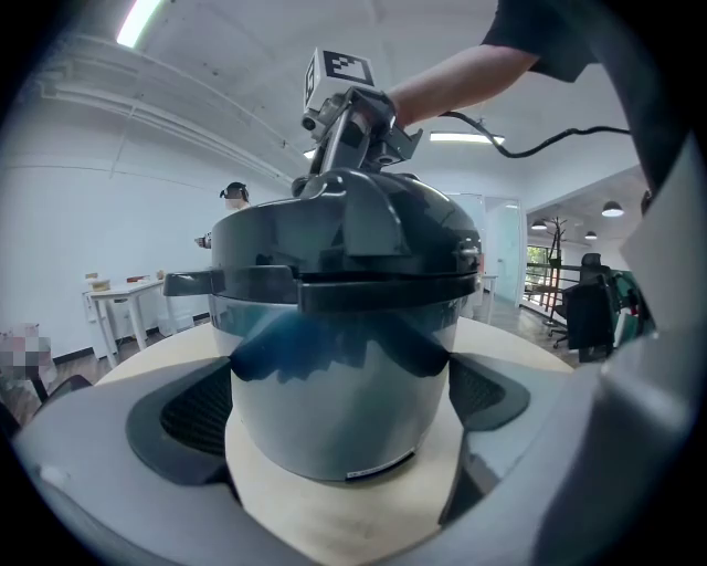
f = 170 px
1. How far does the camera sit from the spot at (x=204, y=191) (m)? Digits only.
1.99
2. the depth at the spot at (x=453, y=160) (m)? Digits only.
2.85
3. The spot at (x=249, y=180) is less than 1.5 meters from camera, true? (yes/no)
No
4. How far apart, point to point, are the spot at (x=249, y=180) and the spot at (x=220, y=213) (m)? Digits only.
1.01
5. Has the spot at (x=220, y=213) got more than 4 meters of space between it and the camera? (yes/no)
No
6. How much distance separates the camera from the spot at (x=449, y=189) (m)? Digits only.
3.03
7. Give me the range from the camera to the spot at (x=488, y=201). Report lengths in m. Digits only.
2.92
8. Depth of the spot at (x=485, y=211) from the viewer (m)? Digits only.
3.05
